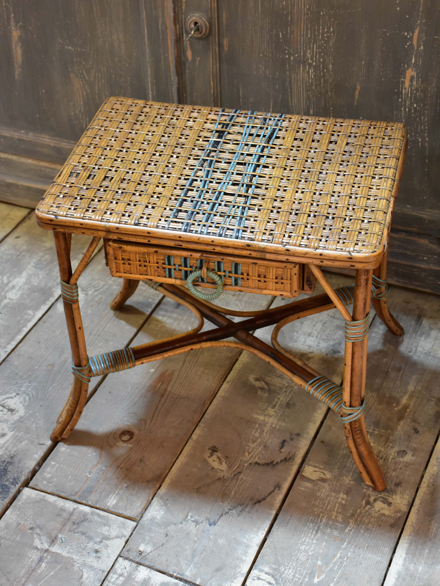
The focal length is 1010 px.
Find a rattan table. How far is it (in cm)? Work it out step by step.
Position in the image: (232, 232)
Endpoints: (47, 191), (385, 270)
Size in pixels = sqrt((385 - 47)^2 + (270 - 191)^2) = 347 px
True size: about 54.3 cm
Depth = focal length * true size / size in pixels = 1010 * 54.3 / 347 = 158.0 cm
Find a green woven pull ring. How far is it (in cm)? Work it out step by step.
Position in the image: (205, 295)
Endpoints: (186, 279), (222, 290)
Size in pixels = sqrt((222 - 186)^2 + (290 - 279)^2) = 38 px
True size: about 5.8 cm
Depth = focal length * true size / size in pixels = 1010 * 5.8 / 38 = 154.2 cm
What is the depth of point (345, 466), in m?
1.75
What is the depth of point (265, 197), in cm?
154.4
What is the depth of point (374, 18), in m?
1.77
